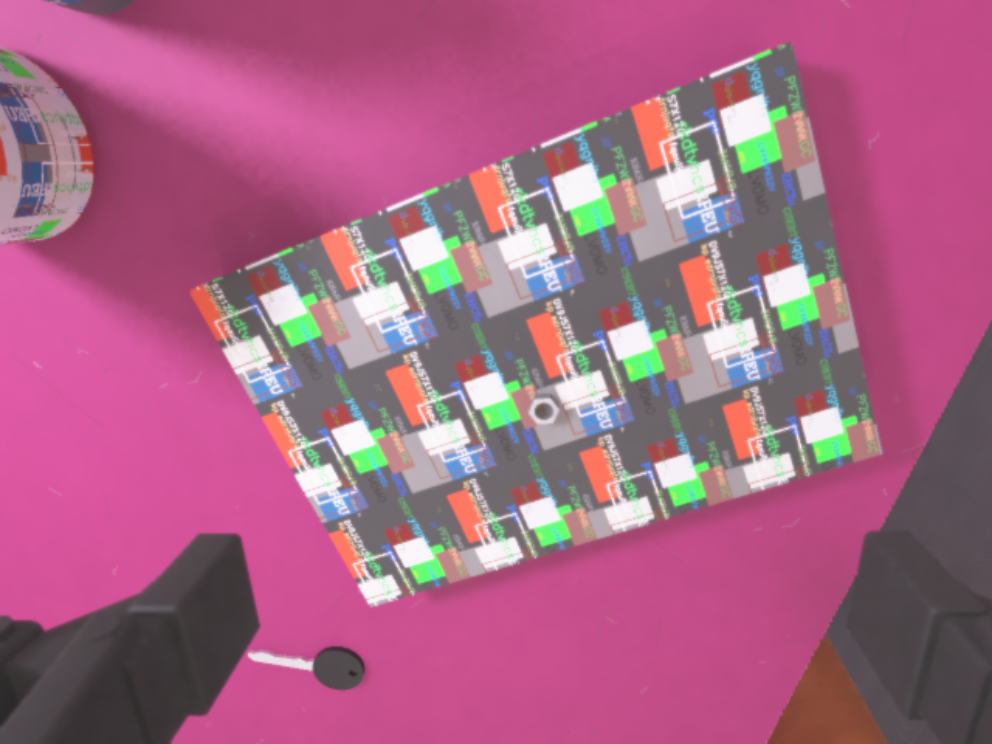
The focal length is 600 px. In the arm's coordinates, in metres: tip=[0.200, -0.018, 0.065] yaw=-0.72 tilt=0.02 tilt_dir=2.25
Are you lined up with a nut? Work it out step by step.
Nut: pixel (544, 417)
Spot straight below the gripper: (552, 371)
Offset right in the picture ≈ -0.003 m
Offset up in the picture ≈ -0.017 m
Picture right, in the arm's axes = (cos(yaw), sin(yaw)) = (cos(-0.72), sin(-0.72)) = (0.752, -0.659)
Picture up, in the arm's axes = (-sin(yaw), cos(yaw)) = (0.659, 0.752)
Move = offset right × picture right + offset up × picture up = -0.003 × (0.752, -0.659) + (-0.017) × (0.659, 0.752) = (-0.013, -0.011) m
Goal = tip + move = (0.200, -0.018) + (-0.013, -0.011) = (0.187, -0.029) m
Length of the move = √((-0.013)² + (-0.011)²) = 0.017 m
Lined up (within 0.02 m)? 0.017 < 0.02, so yes
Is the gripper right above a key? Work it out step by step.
Key: pixel (323, 665)
Spot straight below the gripper: (552, 371)
Offset right in the picture ≈ -0.113 m
Offset up in the picture ≈ -0.158 m
Picture right, in the arm's axes = (cos(yaw), sin(yaw)) = (cos(-0.72), sin(-0.72)) = (0.752, -0.659)
Picture up, in the arm's axes = (-sin(yaw), cos(yaw)) = (0.659, 0.752)
Move = offset right × picture right + offset up × picture up = -0.113 × (0.752, -0.659) + (-0.158) × (0.659, 0.752) = (-0.189, -0.044) m
Goal = tip + move = (0.200, -0.018) + (-0.189, -0.044) = (0.011, -0.062) m
Length of the move = √((-0.189)² + (-0.044)²) = 0.194 m
Lined up (within 0.02 m)? 0.194 ≥ 0.02, so no
